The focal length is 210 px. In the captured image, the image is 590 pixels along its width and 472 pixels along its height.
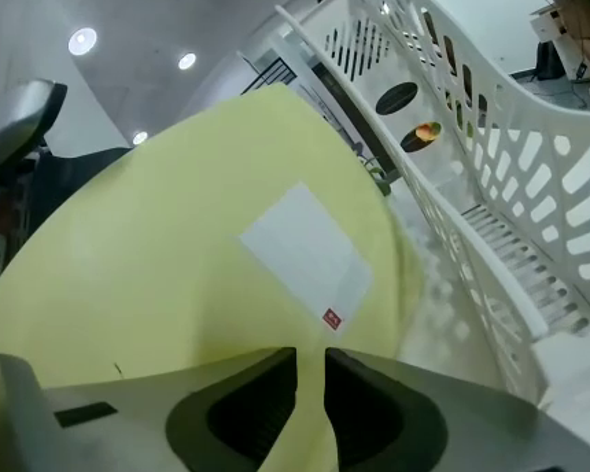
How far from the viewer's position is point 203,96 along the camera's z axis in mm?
5823

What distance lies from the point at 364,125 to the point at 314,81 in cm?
71.8

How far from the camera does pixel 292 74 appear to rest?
516.6 cm

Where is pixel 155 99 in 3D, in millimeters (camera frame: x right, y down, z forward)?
(-4099, -4001, 4954)

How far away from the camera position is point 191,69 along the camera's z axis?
4908mm

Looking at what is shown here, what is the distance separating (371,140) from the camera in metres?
2.068

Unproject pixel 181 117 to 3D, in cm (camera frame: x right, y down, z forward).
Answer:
(-386.3, -403.2, 618.9)

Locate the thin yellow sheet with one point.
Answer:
(187,249)

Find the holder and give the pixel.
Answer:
(556, 221)

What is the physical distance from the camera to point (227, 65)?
5.355m

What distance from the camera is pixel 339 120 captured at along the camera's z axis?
2.083 meters

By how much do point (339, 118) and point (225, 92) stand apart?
551.2cm

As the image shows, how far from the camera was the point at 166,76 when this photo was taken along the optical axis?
453.8 centimetres

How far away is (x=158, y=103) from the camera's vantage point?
515.2 centimetres
